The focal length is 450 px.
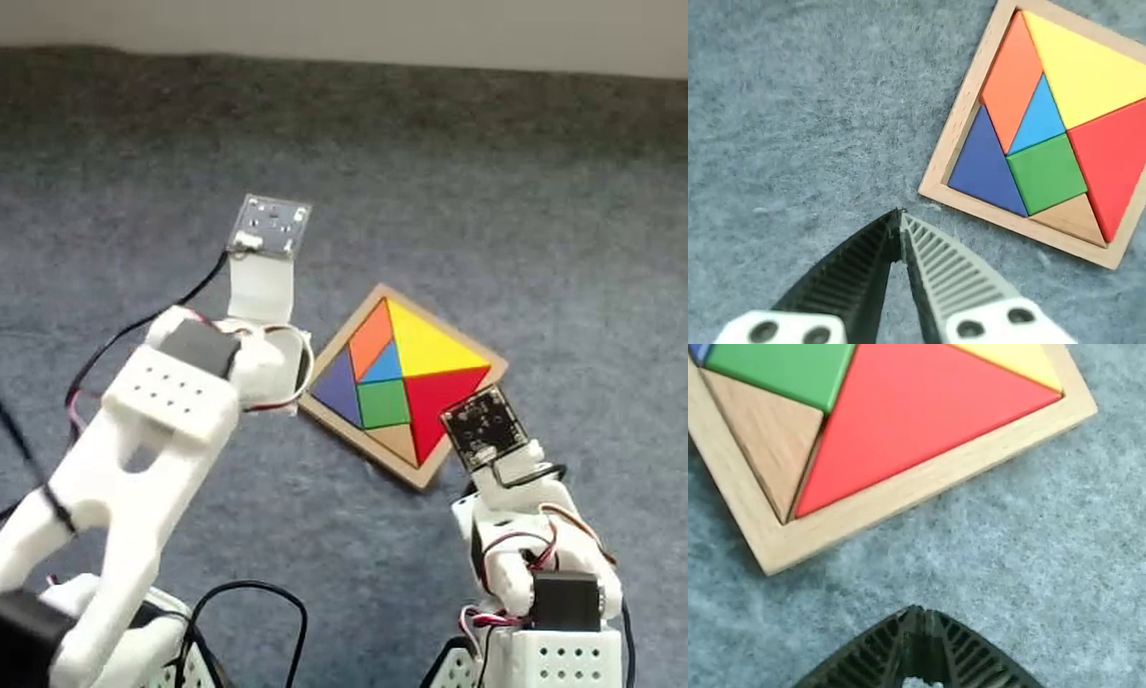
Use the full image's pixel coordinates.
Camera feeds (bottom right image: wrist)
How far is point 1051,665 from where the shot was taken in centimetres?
14.4

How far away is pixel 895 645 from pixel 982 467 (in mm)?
64

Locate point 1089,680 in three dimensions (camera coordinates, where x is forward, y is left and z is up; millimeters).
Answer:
(145, -58, -56)

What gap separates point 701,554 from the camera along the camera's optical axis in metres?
0.129

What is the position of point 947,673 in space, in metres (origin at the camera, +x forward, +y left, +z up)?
(0.099, -0.007, -0.036)

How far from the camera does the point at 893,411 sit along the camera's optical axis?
0.454 feet

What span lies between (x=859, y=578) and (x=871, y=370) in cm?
6.3

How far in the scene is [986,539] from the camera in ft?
0.481

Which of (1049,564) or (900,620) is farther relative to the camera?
(1049,564)

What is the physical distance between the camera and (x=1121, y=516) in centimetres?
15.9

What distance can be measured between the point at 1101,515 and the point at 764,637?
4.64 inches

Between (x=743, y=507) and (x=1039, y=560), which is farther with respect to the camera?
(x=1039, y=560)

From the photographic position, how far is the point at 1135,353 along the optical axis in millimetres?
173

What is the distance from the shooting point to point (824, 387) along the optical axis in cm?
13.5

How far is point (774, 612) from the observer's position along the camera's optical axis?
130 millimetres

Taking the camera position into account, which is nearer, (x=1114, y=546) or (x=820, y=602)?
(x=820, y=602)
